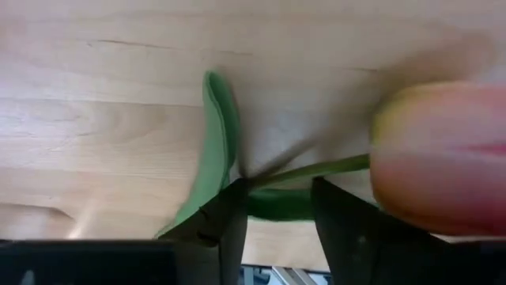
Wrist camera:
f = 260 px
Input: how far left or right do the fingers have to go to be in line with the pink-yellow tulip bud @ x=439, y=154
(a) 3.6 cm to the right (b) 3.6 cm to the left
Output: (a) 3.6 cm to the right
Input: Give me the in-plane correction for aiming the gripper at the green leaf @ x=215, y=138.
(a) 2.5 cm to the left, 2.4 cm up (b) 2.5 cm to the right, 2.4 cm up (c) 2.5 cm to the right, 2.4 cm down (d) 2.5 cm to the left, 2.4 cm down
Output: (a) 2.5 cm to the left, 2.4 cm up
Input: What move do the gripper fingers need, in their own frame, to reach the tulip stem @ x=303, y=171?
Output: 0.9 cm to the right, 1.0 cm up, 0.5 cm back.
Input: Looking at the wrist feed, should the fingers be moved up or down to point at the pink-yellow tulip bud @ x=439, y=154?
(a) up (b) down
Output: (a) up
